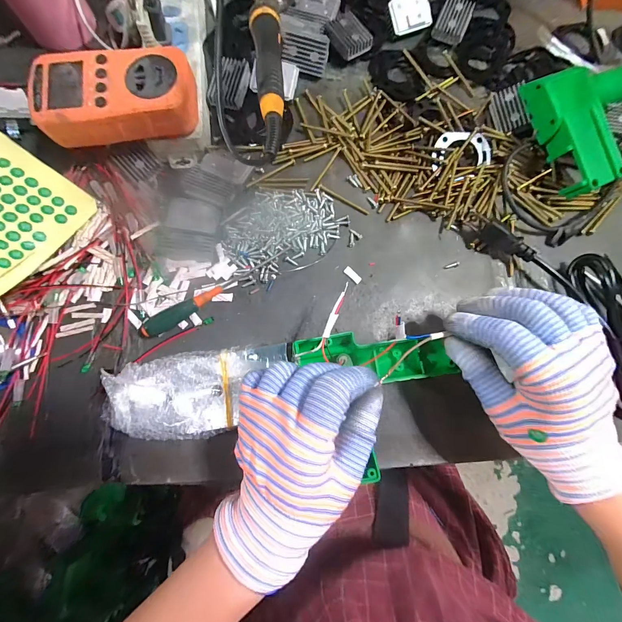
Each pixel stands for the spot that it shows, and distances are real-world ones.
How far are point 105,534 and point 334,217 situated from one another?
0.919 meters

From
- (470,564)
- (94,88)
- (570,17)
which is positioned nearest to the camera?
(94,88)

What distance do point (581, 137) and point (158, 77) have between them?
1.227 feet

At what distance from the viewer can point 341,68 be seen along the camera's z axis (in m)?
0.347

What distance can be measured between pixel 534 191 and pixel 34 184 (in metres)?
0.483

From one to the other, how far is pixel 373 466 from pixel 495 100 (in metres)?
0.386

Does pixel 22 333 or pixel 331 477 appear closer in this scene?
pixel 331 477

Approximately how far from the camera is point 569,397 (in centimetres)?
17.9

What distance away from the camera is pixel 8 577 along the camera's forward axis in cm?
69.2

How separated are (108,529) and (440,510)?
0.812 m

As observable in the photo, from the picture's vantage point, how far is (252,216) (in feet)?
1.015

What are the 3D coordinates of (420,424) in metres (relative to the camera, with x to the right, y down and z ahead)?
(0.098, 0.102, 0.284)

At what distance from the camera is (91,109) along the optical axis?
10.19 inches

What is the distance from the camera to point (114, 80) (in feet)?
0.857

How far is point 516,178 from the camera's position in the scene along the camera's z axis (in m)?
0.323

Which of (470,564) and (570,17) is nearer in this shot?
(470,564)

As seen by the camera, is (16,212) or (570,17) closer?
(16,212)

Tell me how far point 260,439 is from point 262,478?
0.021m

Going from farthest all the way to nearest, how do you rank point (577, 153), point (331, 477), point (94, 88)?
point (577, 153), point (94, 88), point (331, 477)

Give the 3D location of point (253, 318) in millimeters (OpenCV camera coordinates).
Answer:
(-54, 7, 297)

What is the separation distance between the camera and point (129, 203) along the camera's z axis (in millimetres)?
307

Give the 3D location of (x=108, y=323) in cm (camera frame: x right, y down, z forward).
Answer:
(-18.7, 1.2, 29.2)

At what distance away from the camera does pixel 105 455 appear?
27.3 centimetres
